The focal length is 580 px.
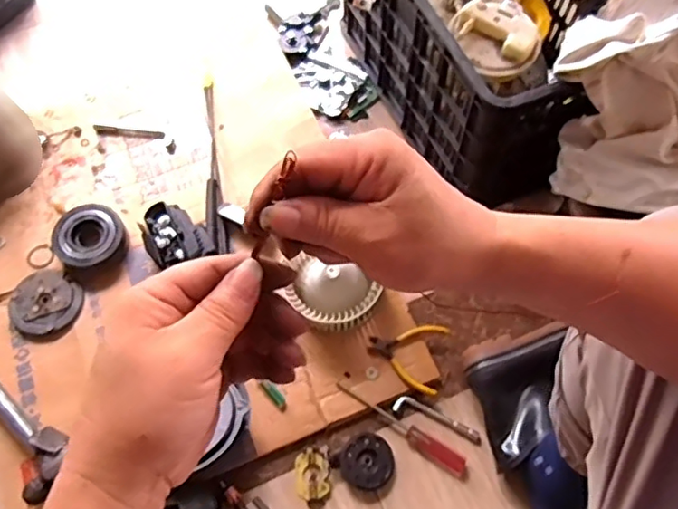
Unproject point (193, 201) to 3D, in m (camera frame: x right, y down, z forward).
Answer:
(-0.234, -0.085, 0.940)

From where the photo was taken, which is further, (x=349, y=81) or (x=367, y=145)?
(x=349, y=81)

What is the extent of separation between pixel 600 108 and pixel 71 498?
683mm

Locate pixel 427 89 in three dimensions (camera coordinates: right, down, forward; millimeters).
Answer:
(132, -246, 870)

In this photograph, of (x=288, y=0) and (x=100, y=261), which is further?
(x=288, y=0)

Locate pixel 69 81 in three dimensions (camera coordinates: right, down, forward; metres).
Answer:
(-0.500, -0.321, 1.084)

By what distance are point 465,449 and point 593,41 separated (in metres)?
0.537

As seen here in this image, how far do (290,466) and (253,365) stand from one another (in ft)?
1.717

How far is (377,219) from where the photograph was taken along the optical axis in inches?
11.00

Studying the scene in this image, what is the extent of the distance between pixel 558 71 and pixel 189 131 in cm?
61.1

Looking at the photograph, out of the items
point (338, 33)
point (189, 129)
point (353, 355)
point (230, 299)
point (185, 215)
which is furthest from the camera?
point (338, 33)

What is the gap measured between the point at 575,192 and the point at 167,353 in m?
0.648

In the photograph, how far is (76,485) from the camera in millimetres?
242

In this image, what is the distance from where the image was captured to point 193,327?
26.7cm

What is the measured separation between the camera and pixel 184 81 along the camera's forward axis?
1.051 m

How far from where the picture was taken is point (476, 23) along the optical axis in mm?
766

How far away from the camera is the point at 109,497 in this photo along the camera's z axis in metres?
0.245

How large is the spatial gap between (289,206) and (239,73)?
2.751 ft

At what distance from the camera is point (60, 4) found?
118.8 centimetres

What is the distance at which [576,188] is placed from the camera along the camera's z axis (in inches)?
29.92

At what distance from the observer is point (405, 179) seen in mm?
280

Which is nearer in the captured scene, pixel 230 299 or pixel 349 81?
pixel 230 299

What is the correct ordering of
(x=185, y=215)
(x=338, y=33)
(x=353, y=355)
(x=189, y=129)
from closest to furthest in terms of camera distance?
(x=353, y=355) < (x=185, y=215) < (x=189, y=129) < (x=338, y=33)
